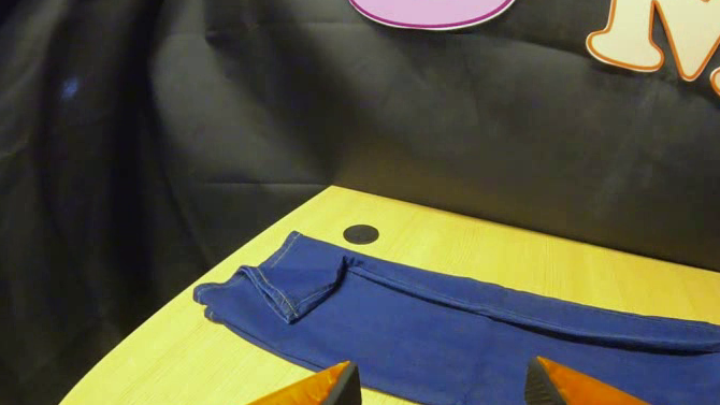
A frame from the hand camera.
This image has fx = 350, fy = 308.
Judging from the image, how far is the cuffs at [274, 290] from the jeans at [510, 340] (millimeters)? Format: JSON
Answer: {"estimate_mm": 291}
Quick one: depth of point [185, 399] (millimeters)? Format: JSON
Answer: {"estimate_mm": 268}
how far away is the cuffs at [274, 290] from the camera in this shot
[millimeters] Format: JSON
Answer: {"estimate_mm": 410}
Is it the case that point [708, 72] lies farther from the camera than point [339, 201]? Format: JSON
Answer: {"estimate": false}
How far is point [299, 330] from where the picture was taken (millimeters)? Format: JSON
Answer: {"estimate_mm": 361}
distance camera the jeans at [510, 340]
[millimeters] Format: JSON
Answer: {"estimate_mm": 329}
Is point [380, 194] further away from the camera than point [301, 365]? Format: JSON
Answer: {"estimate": true}
